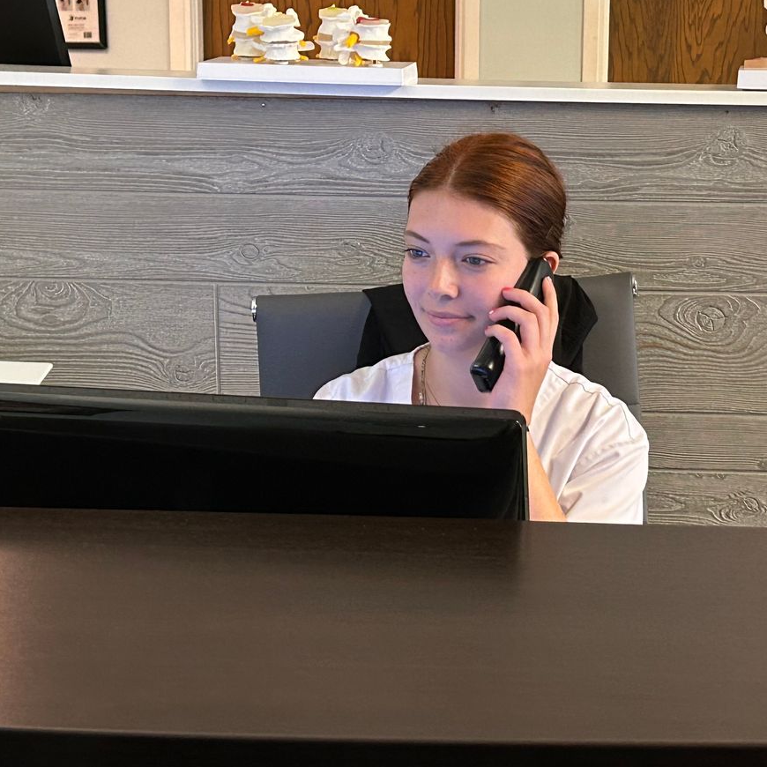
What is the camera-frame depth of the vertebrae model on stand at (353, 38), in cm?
272.7
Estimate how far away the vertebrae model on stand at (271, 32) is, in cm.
269.9
